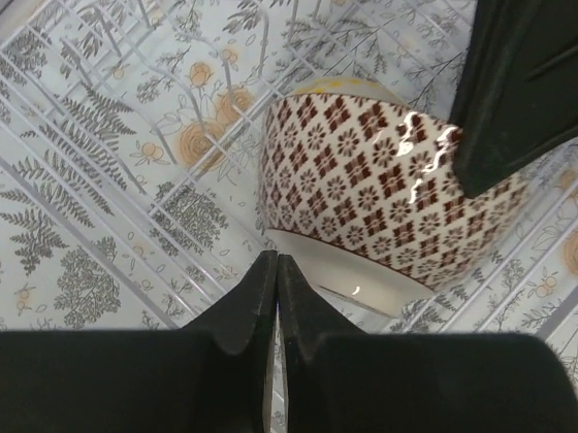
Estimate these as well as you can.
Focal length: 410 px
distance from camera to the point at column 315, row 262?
15.2 cm
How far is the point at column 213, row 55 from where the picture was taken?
32.1 cm
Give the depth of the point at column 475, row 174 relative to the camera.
12.4 cm
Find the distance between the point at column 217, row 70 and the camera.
32.1 cm
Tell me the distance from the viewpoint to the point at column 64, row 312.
31.2 cm
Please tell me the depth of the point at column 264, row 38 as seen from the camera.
32.2 cm
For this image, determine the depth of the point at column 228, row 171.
31.8 cm
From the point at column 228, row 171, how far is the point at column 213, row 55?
9.5 cm
